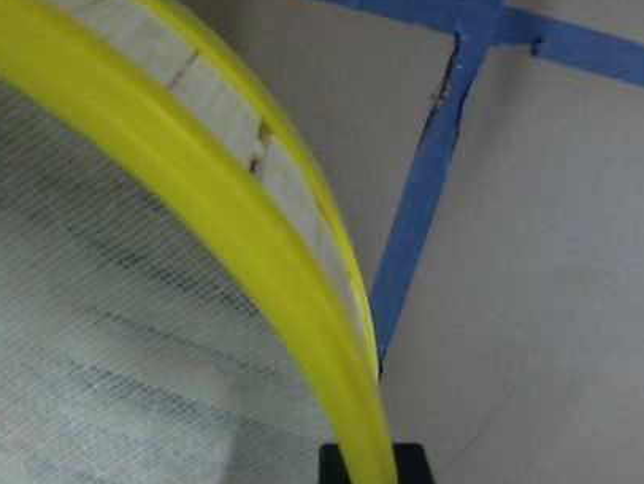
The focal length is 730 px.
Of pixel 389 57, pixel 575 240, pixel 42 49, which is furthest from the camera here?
pixel 575 240

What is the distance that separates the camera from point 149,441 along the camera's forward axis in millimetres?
182

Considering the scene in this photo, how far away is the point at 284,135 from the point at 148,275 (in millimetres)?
49

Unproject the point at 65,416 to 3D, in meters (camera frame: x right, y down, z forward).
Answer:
(-0.064, 0.043, 0.183)

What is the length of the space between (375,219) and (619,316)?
78 mm

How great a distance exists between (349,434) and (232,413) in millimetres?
59

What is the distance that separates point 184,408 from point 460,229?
0.086m

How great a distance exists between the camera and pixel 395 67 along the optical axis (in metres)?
0.179

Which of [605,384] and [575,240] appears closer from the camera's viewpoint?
[575,240]

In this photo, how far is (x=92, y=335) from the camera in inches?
6.85

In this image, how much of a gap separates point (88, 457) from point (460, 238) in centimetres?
11.2

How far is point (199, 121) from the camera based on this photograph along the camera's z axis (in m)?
0.107

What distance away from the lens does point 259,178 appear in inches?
4.53

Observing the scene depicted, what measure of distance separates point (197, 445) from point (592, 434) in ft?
0.408

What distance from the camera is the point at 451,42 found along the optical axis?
0.582 ft

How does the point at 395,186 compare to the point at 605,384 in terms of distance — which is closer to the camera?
the point at 395,186

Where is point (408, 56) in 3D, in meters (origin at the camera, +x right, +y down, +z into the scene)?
(0.021, -0.046, 0.178)

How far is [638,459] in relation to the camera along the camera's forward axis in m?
0.234

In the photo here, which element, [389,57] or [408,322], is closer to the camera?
[389,57]

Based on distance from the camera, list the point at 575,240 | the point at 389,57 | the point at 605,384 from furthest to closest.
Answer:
the point at 605,384
the point at 575,240
the point at 389,57

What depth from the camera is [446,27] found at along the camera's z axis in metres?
0.176

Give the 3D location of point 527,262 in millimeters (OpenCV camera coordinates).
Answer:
(57, 6, 204)

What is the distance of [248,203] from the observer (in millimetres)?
108
